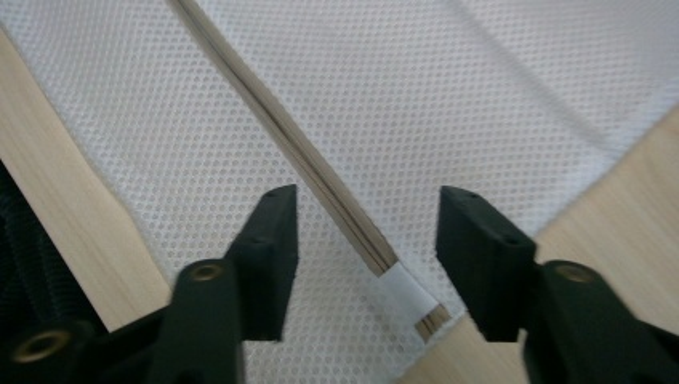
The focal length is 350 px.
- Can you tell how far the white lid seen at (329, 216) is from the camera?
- not in this picture
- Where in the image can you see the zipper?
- (281, 127)
